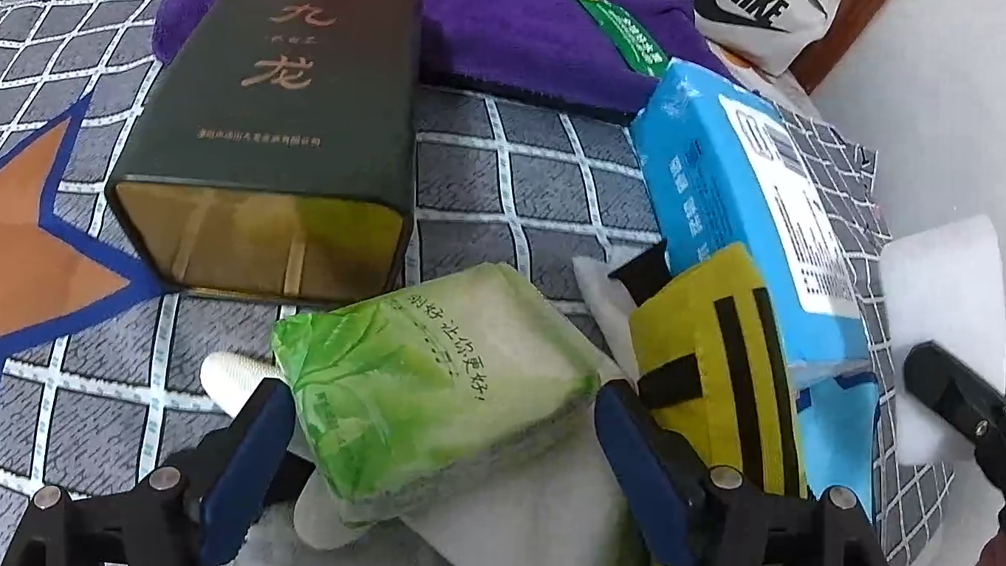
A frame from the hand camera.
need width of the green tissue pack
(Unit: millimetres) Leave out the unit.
52
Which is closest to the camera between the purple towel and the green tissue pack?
green tissue pack
